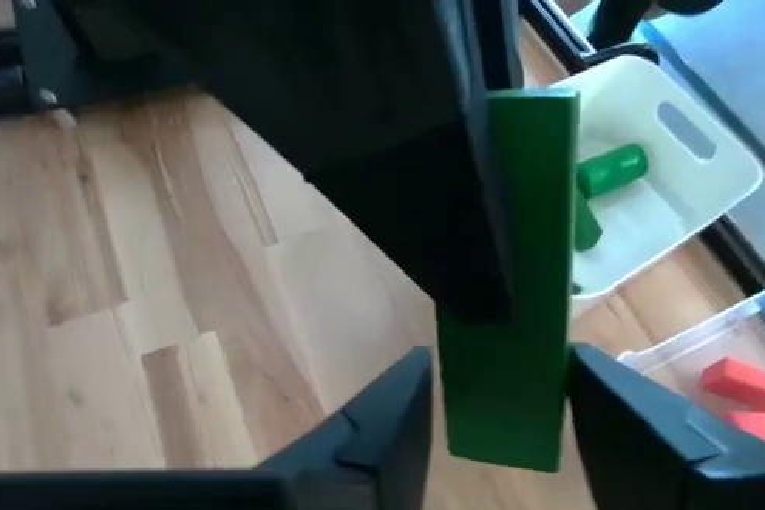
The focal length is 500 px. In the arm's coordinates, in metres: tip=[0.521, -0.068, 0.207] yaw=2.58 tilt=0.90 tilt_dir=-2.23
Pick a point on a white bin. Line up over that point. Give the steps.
White bin: at (648, 186)
Spot straight below the gripper: (503, 365)
Offset right in the image ≈ 0.179 m
Offset up in the image ≈ 0.247 m
Image right, in the arm's axes = (cos(yaw), sin(yaw)) = (cos(2.58), sin(2.58)) = (-0.846, 0.533)
Image up, in the arm's axes = (-sin(yaw), cos(yaw)) = (-0.533, -0.846)
Move = offset right × image right + offset up × image up = 0.179 × (-0.846, 0.533) + 0.247 × (-0.533, -0.846) = (-0.283, -0.114) m
Goal = tip + move = (0.521, -0.068) + (-0.283, -0.114) = (0.238, -0.182) m
Length of the move = √((-0.283)² + (-0.114)²) = 0.305 m
Already lined up (within 0.02 m)? 0.305 ≥ 0.02, so no
